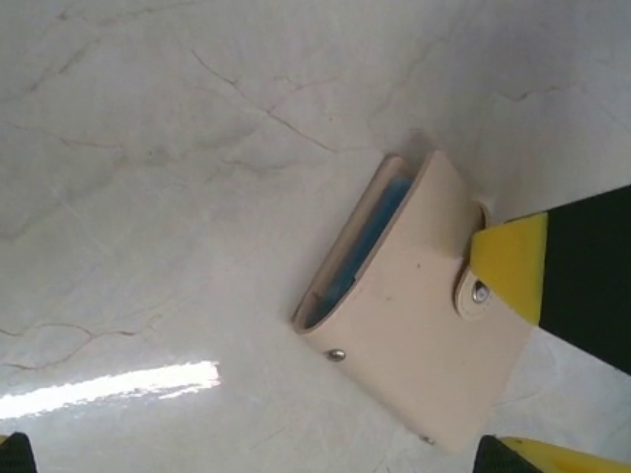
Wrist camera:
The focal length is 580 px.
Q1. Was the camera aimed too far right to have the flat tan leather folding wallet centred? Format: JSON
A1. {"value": "no"}

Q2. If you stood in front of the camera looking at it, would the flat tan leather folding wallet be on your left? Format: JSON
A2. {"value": "yes"}

